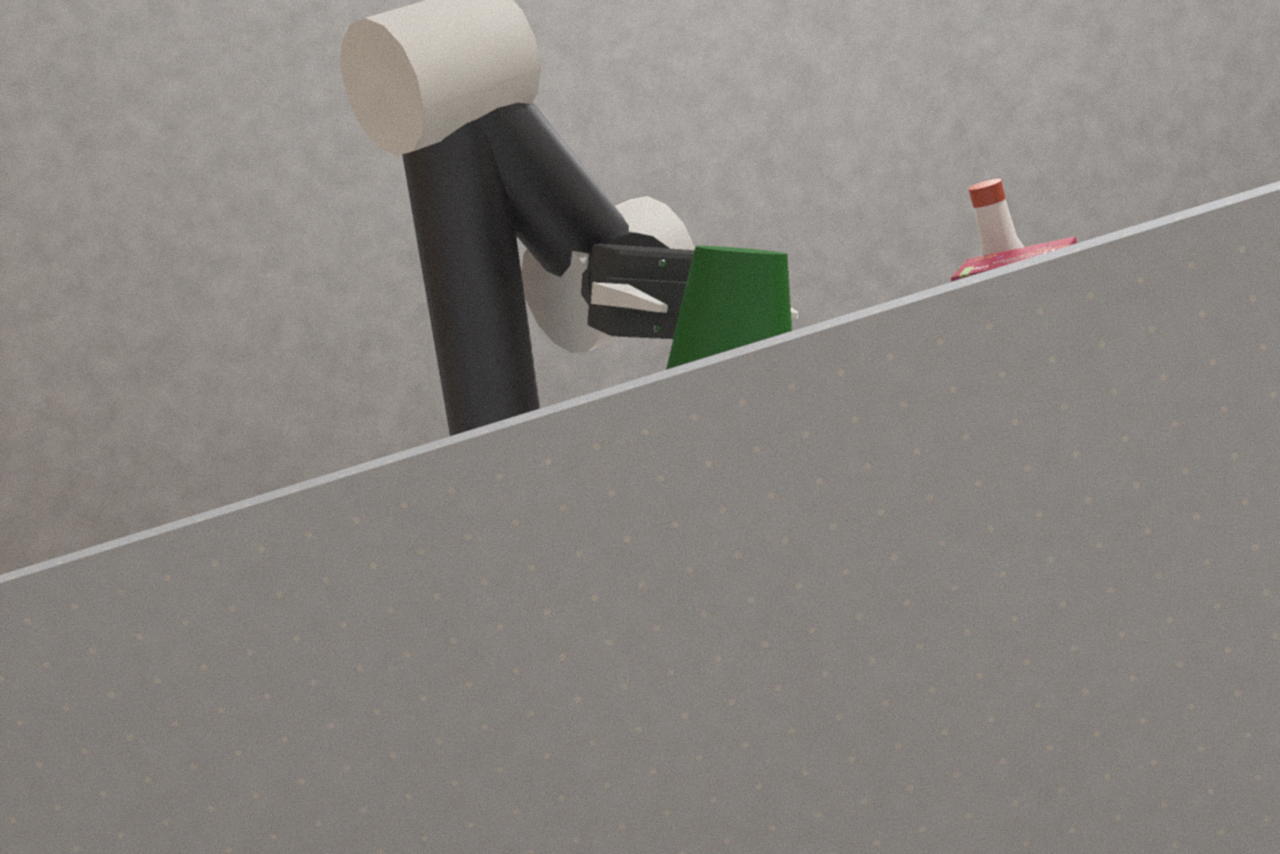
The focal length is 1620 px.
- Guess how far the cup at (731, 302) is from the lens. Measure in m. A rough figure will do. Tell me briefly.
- I'd estimate 1.0 m.
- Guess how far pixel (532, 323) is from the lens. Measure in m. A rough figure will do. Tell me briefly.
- I'd estimate 4.4 m.
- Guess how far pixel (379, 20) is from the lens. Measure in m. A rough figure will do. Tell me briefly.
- I'd estimate 1.1 m.
